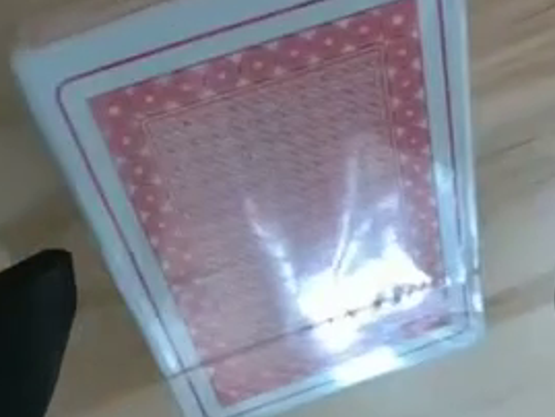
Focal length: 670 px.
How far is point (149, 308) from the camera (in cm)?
13.9
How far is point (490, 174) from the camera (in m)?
0.151
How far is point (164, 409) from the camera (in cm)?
16.8
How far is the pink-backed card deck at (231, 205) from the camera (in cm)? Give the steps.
Real size ≈ 7.5 cm
Edge pixels: (102, 248), (468, 127)
Size in the image = sqrt((468 - 102)^2 + (248 - 127)^2) = 385 px
Depth = focal length * real size / size in the image = 670 * 7.5 / 385 = 13.1 cm
